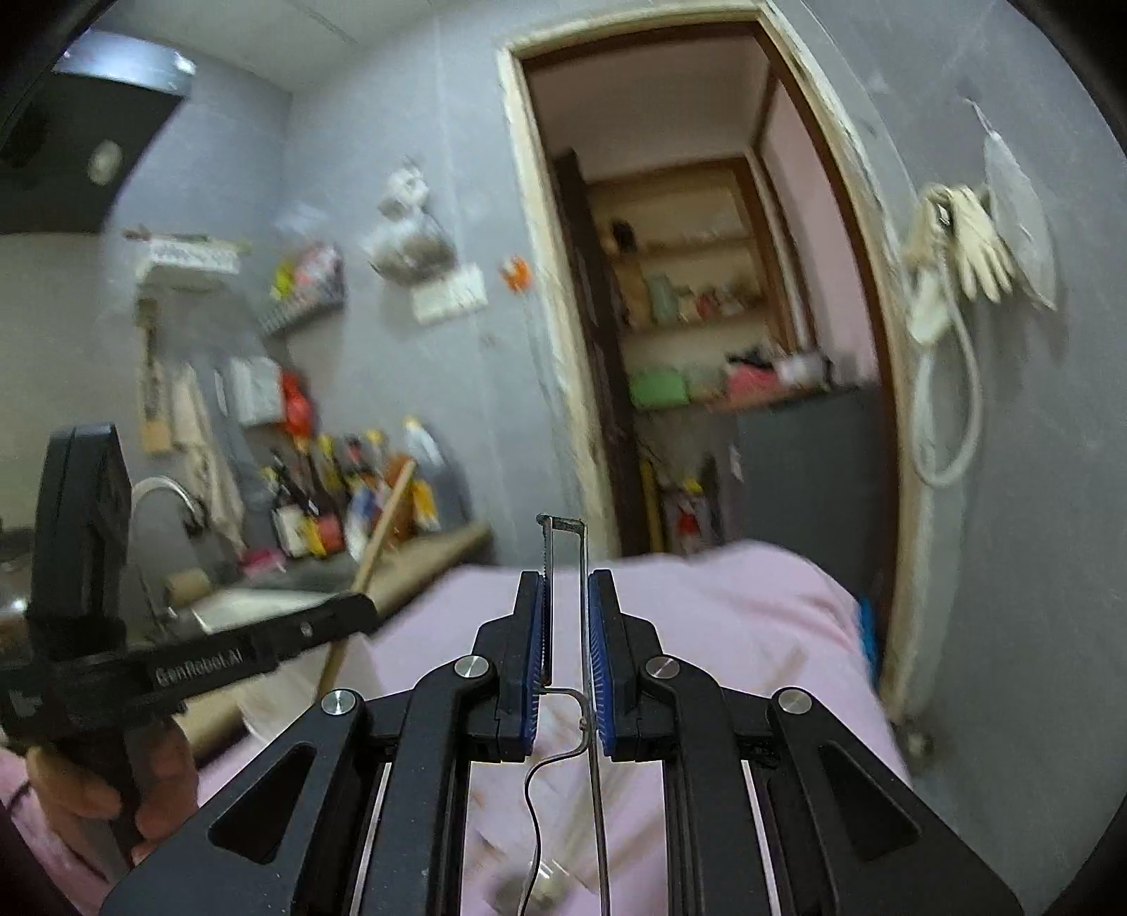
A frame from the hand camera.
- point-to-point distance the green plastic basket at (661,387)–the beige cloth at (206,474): 179.1 cm
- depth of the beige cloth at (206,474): 70.4 cm
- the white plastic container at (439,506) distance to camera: 86.1 cm
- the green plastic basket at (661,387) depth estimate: 194.2 cm
